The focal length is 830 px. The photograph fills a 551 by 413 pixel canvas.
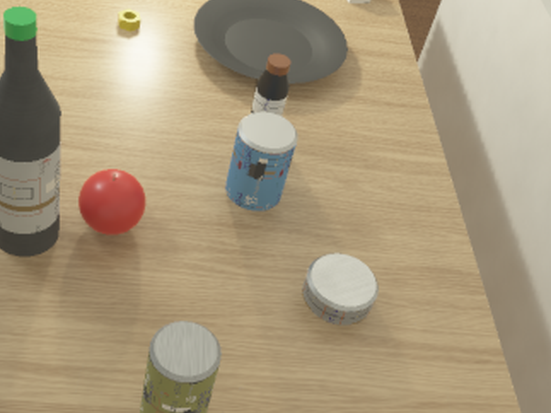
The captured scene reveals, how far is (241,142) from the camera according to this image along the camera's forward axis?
0.993 meters

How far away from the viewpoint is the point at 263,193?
1.032 m

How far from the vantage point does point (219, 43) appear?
4.206 ft

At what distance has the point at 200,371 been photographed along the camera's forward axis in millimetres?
740

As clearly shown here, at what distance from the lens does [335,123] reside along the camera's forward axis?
121.3cm

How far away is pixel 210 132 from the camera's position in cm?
114.8

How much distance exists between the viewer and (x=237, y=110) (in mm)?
1192

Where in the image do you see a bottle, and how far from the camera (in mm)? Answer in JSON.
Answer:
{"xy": [272, 86], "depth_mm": 1090}

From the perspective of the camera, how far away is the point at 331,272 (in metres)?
0.967

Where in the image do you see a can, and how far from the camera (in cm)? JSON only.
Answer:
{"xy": [340, 289], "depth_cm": 95.2}
